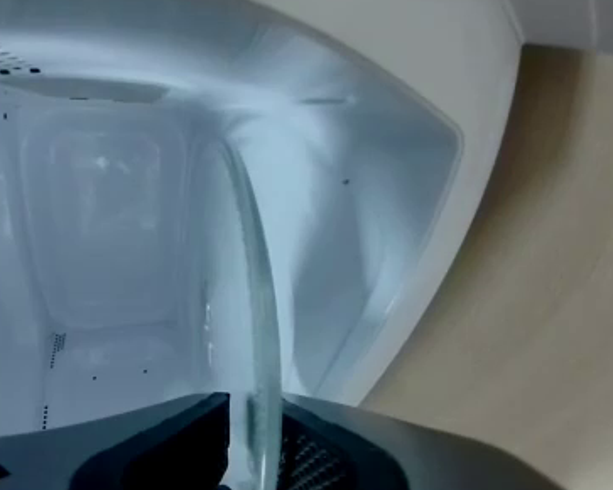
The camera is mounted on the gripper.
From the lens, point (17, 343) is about 13.9 centimeters away.
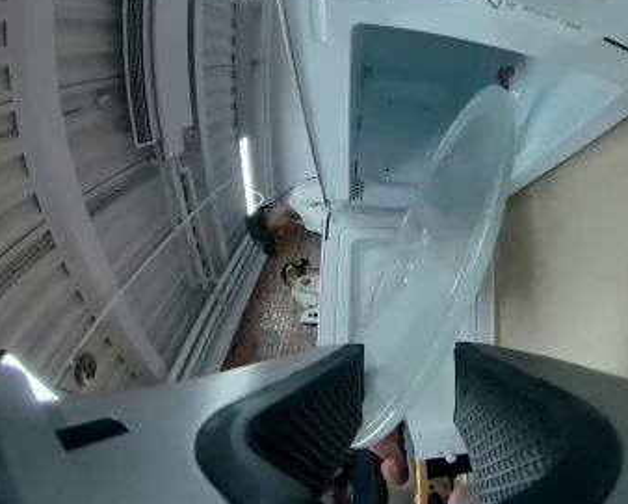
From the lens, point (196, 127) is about 290.5 centimeters away.
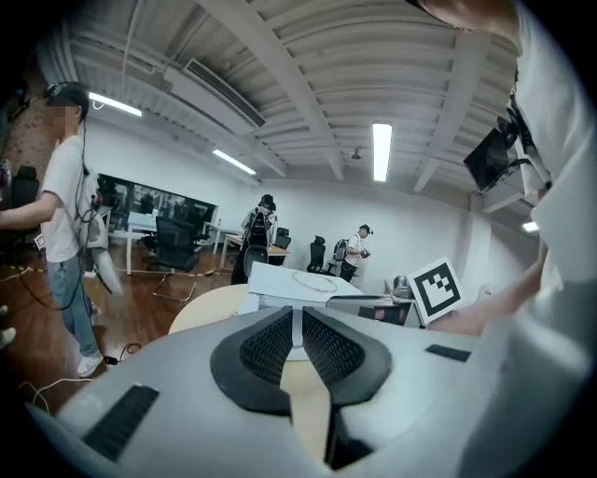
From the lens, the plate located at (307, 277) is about 54.1 centimeters away.
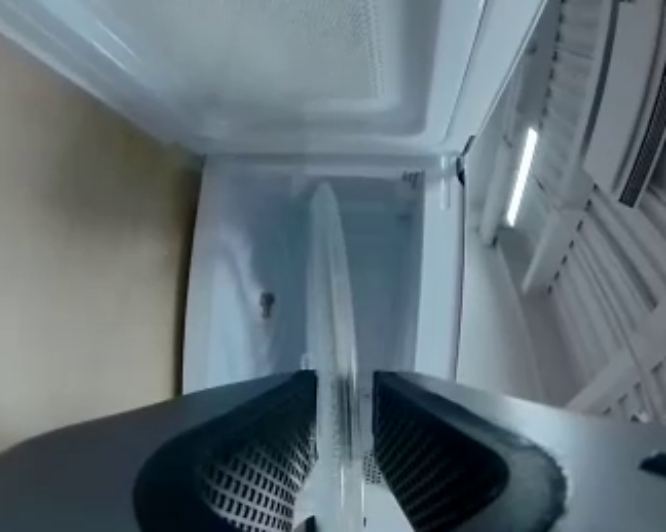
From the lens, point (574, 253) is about 284.4 centimeters away.
